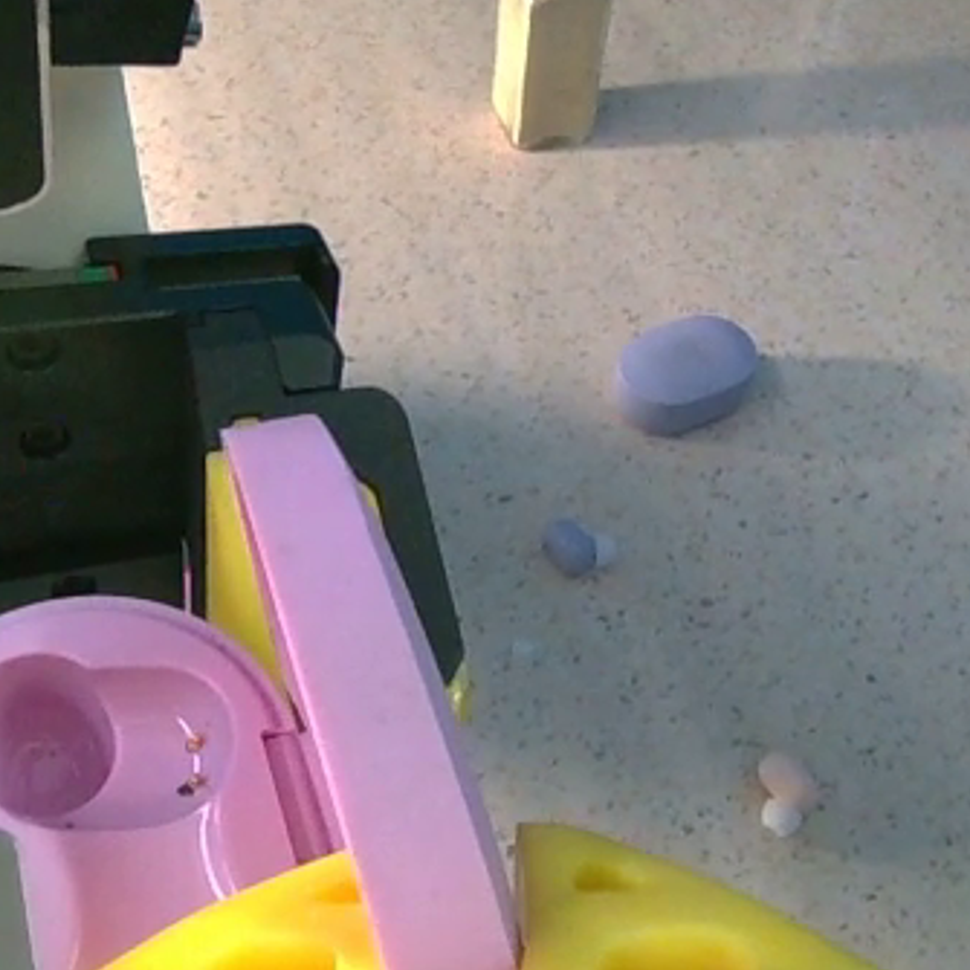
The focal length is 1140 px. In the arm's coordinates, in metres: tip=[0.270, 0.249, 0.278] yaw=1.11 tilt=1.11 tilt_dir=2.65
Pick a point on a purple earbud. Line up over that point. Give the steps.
Purple earbud: at (571, 545)
Where the gripper would land: (481, 892)
Offset right in the image ≈ 0.051 m
Offset up in the image ≈ 0.201 m
Image right, in the arm's axes = (cos(yaw), sin(yaw)) = (cos(1.11), sin(1.11)) = (0.445, 0.896)
Image up, in the arm's axes = (-sin(yaw), cos(yaw)) = (-0.896, 0.445)
Move = offset right × image right + offset up × image up = 0.051 × (0.445, 0.896) + 0.201 × (-0.896, 0.445) = (-0.157, 0.135) m
New position = tip + move = (0.270, 0.249) + (-0.157, 0.135) = (0.113, 0.384) m
Length of the move = √((-0.157)² + 0.135²) = 0.207 m
Lined up to begin with (within 0.02 m)? 0.207 ≥ 0.02, so no
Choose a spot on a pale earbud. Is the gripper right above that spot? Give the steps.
Pale earbud: at (786, 791)
Where the gripper would land: (481, 892)
Offset right in the image ≈ 0.116 m
Offset up in the image ≈ 0.109 m
Image right, in the arm's axes = (cos(yaw), sin(yaw)) = (cos(1.11), sin(1.11)) = (0.445, 0.896)
Image up, in the arm's axes = (-sin(yaw), cos(yaw)) = (-0.896, 0.445)
Move = offset right × image right + offset up × image up = 0.116 × (0.445, 0.896) + 0.109 × (-0.896, 0.445) = (-0.046, 0.152) m
New position = tip + move = (0.270, 0.249) + (-0.046, 0.152) = (0.224, 0.401) m
Length of the move = √((-0.046)² + 0.152²) = 0.159 m
Lined up (within 0.02 m)? 0.159 ≥ 0.02, so no
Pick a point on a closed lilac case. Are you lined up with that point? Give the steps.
Closed lilac case: at (687, 372)
Where the gripper would land: (481, 892)
Offset right in the image ≈ 0.100 m
Offset up in the image ≈ 0.274 m
Image right, in the arm's axes = (cos(yaw), sin(yaw)) = (cos(1.11), sin(1.11)) = (0.445, 0.896)
Image up, in the arm's axes = (-sin(yaw), cos(yaw)) = (-0.896, 0.445)
Move = offset right × image right + offset up × image up = 0.100 × (0.445, 0.896) + 0.274 × (-0.896, 0.445) = (-0.201, 0.212) m
New position = tip + move = (0.270, 0.249) + (-0.201, 0.212) = (0.069, 0.461) m
Length of the move = √((-0.201)² + 0.212²) = 0.292 m
Lined up (within 0.02 m)? 0.292 ≥ 0.02, so no
